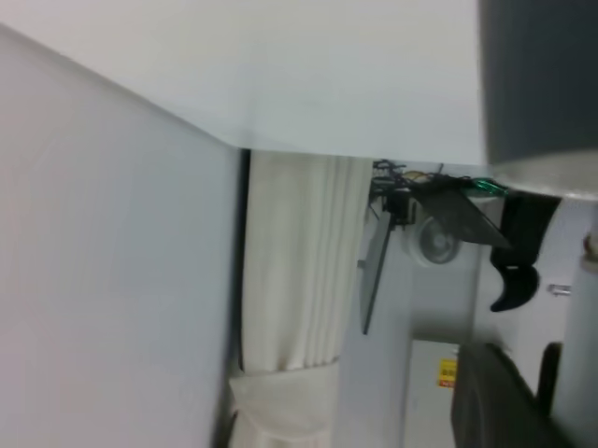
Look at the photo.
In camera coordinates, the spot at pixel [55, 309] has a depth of 43 centimetres.
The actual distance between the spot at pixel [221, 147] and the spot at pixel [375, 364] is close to 330 centimetres.
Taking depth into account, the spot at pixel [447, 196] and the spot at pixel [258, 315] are 131 centimetres apart.
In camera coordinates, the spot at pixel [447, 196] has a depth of 199 centimetres.
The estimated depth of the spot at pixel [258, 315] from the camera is 84 centimetres.
